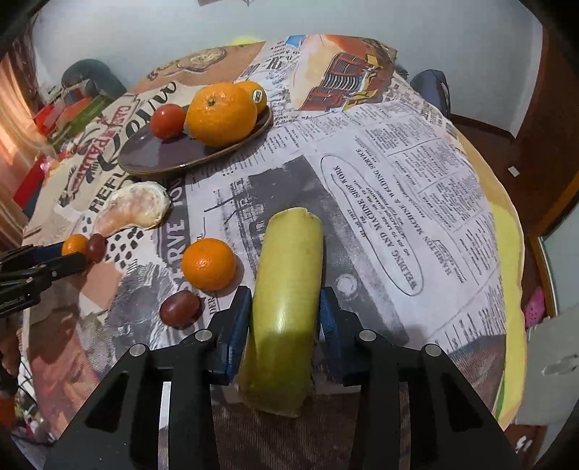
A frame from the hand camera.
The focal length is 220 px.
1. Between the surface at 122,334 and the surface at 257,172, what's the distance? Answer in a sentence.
The straight-line distance between the surface at 122,334 and the surface at 257,172 is 170 mm.
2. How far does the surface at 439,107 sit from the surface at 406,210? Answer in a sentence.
In the real scene, the surface at 406,210 and the surface at 439,107 are separated by 1236 mm, point to point.
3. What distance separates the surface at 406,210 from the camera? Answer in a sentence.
In this image, the depth of the surface at 406,210 is roughly 148 mm.
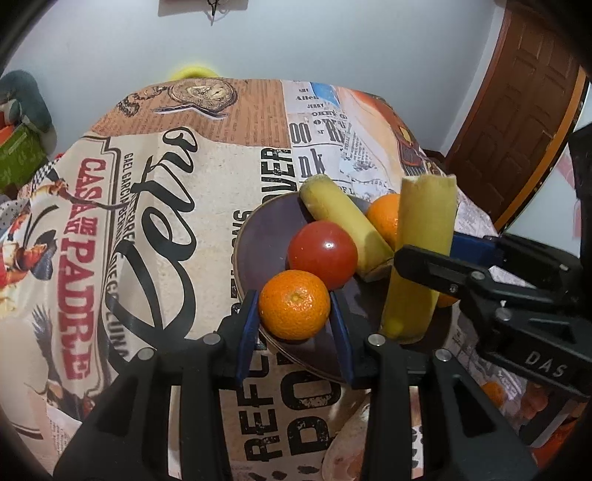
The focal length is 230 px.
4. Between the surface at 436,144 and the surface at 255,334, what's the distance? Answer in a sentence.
The straight-line distance between the surface at 436,144 and the surface at 255,334 is 2305 mm.
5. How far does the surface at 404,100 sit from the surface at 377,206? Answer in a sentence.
In the real scene, the surface at 377,206 and the surface at 404,100 are separated by 1586 mm, point to point.
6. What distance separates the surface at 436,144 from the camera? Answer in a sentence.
In this image, the depth of the surface at 436,144 is roughly 1727 mm.
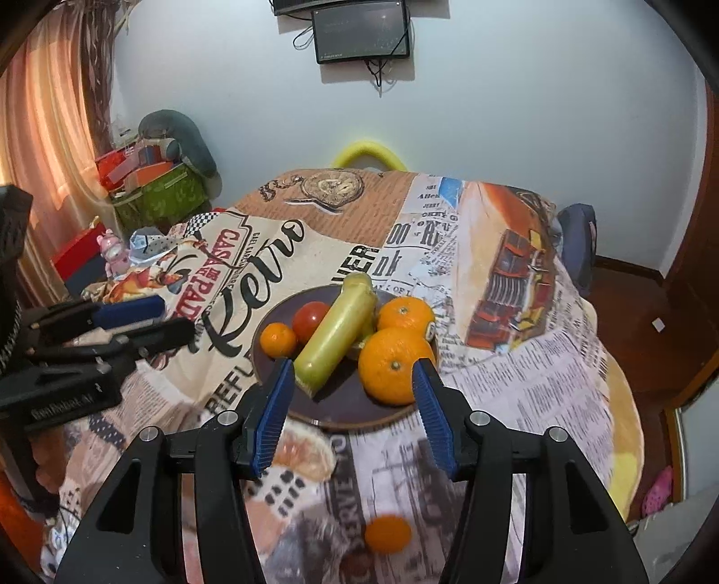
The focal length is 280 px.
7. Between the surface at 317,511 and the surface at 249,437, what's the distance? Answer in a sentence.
The straight-line distance between the surface at 317,511 and the surface at 249,437 is 165 mm.
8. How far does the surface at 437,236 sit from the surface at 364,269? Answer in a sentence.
In the real scene, the surface at 364,269 and the surface at 437,236 are separated by 134 mm, point to point.
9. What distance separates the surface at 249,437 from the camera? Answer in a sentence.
In this image, the depth of the surface at 249,437 is roughly 70 mm.
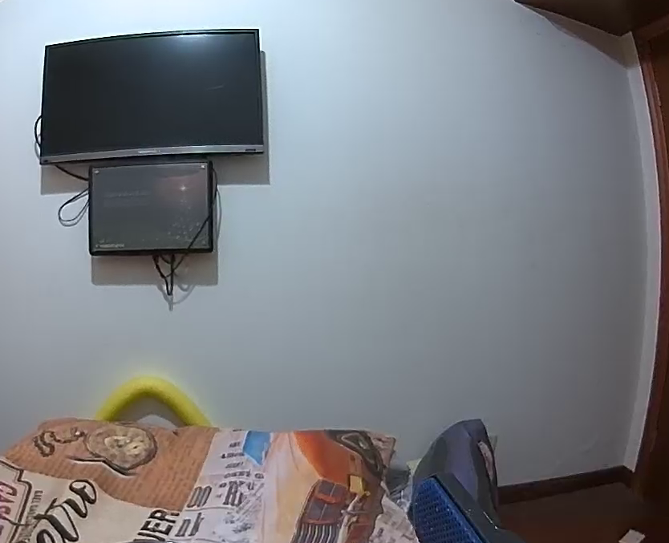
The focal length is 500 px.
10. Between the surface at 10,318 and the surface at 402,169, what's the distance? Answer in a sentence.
The straight-line distance between the surface at 10,318 and the surface at 402,169 is 1431 mm.
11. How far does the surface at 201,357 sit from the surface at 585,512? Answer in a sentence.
In the real scene, the surface at 585,512 and the surface at 201,357 are separated by 1671 mm, point to point.
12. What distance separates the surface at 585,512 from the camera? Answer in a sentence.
In this image, the depth of the surface at 585,512 is roughly 1697 mm.
